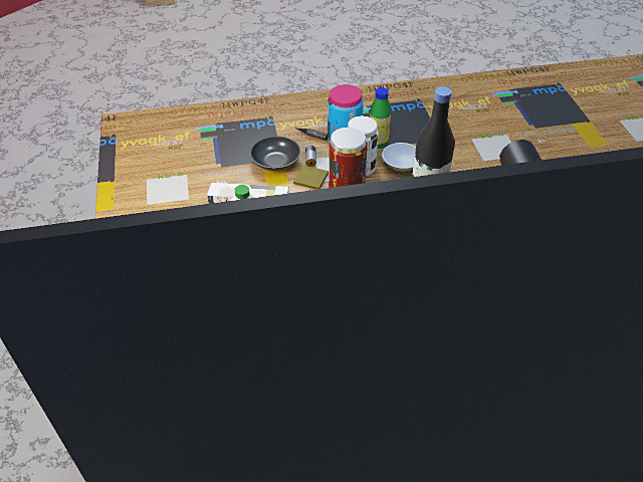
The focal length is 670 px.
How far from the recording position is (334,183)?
1461 millimetres

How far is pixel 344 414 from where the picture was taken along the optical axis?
3.673 ft

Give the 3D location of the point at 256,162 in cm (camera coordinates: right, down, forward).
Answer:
(-15.1, -18.4, 155.5)

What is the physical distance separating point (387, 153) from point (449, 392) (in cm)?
63.9

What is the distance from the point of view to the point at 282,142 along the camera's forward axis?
1.598 metres

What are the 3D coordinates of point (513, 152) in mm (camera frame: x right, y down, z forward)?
(309, -143, 1073)

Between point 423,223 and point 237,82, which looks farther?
point 237,82

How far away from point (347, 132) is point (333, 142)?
4.6cm

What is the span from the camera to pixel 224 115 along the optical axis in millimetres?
1706

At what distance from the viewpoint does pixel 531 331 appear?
1.047 meters

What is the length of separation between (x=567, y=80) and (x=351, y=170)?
2.540 feet

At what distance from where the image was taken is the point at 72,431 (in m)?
1.000

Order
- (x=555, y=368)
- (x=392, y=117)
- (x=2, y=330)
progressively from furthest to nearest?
(x=392, y=117) > (x=555, y=368) > (x=2, y=330)

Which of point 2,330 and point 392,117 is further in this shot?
point 392,117

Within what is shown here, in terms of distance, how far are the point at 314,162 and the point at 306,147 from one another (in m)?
0.051

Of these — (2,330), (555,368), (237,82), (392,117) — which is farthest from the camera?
(237,82)

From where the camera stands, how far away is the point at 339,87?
1.533 metres

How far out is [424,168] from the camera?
1340 millimetres

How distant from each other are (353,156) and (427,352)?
512 millimetres

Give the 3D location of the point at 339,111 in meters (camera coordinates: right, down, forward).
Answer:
(0.040, -0.292, 1.509)

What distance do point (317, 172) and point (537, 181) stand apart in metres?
0.785

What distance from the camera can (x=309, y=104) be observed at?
1738 mm
